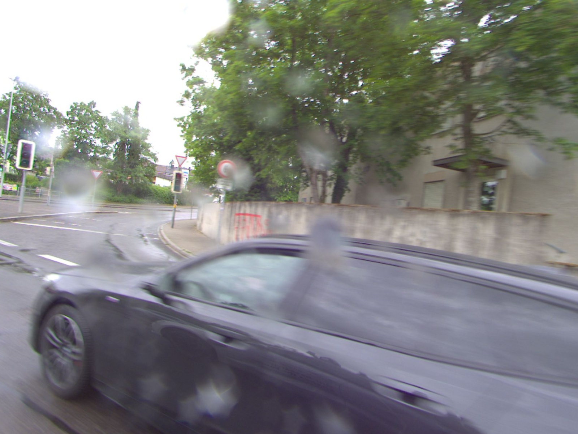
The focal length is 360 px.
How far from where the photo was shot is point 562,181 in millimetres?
10300

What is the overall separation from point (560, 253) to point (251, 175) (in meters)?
14.3

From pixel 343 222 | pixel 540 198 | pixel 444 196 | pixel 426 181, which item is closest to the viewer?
pixel 343 222

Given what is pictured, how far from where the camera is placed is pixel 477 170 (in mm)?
9447

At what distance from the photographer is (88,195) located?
5275 cm

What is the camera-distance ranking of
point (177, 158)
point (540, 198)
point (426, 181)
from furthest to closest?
point (177, 158) → point (426, 181) → point (540, 198)

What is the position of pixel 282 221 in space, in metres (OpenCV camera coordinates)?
(-0.20, 0.14, 11.43)

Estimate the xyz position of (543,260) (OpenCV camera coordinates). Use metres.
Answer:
(4.66, 0.77, 6.45)

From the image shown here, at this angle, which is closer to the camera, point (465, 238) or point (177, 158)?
point (465, 238)

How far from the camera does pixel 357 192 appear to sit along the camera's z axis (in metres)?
22.3

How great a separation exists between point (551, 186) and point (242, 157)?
46.4 ft

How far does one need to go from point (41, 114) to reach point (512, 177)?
5408 centimetres

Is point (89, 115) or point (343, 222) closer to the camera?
point (343, 222)

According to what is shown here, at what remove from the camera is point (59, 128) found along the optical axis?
50693mm

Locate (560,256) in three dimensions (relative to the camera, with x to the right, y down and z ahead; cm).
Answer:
(775, 109, 1007)

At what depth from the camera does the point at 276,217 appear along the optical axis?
462 inches

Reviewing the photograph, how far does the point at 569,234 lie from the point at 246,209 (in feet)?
33.6

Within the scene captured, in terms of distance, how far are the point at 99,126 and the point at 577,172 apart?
5268 centimetres

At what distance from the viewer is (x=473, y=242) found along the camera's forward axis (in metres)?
7.28

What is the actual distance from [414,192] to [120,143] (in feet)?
183

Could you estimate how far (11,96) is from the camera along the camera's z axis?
42801 mm

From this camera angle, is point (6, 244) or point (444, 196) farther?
point (444, 196)

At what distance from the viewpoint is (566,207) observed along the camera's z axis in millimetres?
10076
